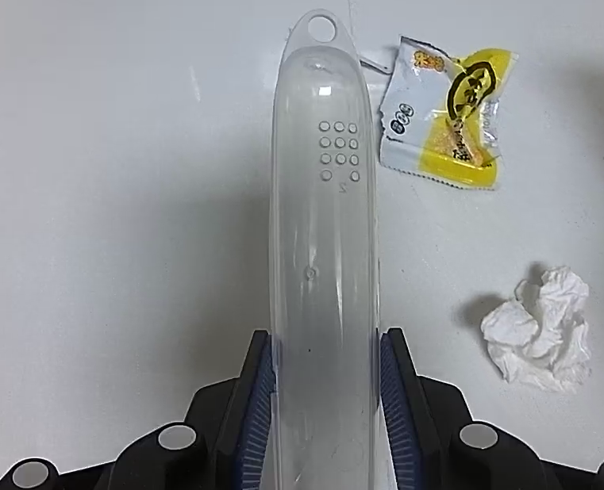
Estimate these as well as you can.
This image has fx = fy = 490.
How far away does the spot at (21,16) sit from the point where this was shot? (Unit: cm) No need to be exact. 34 centimetres
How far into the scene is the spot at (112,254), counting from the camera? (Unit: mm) 261 millimetres
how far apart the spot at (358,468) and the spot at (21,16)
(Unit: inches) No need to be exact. 17 inches
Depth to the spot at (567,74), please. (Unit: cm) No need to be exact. 31 centimetres
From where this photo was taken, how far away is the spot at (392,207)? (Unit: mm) 271 millimetres
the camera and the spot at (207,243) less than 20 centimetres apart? No
